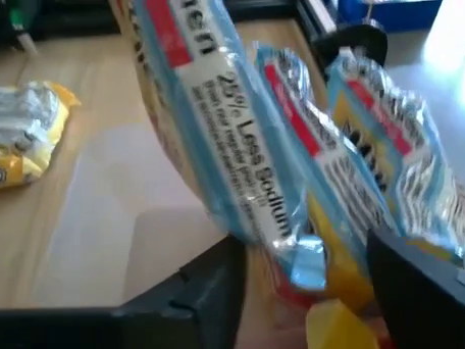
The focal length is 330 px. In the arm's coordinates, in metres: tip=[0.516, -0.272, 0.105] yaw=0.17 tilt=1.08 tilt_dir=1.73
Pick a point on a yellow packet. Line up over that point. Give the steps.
Yellow packet: at (342, 327)
Spot straight below the gripper: (314, 239)
Error right in the image: about 0.008 m
Error up in the image: about -0.025 m
Image right, in the arm's axes = (cos(yaw), sin(yaw)) = (cos(0.17), sin(0.17)) = (0.986, 0.169)
Image up, in the arm's axes = (-sin(yaw), cos(yaw)) = (-0.169, 0.986)
Move = error right * image right + error up * image up = 0.008 * (0.986, 0.169) + (-0.025) * (-0.169, 0.986) = (0.012, -0.023) m
Target = tip + move = (0.516, -0.272) + (0.012, -0.023) = (0.528, -0.295) m
Length of the move = sqrt(0.012^2 + (-0.023)^2) = 0.026 m
Lined up to begin with (within 0.02 m)? 0.026 >= 0.02, so no
